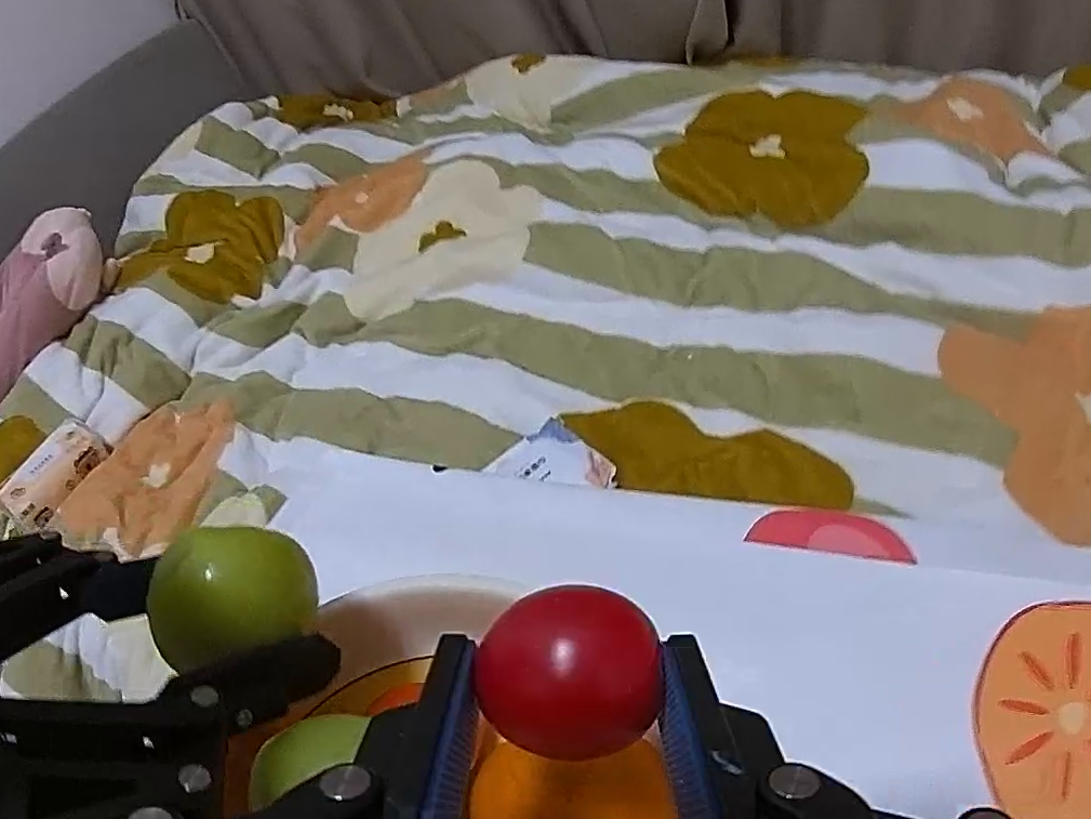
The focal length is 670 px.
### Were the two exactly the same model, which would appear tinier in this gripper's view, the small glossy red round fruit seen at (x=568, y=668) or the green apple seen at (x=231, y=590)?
The green apple.

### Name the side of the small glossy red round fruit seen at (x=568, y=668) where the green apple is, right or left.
Left.

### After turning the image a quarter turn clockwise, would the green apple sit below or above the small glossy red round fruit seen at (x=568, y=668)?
Above.

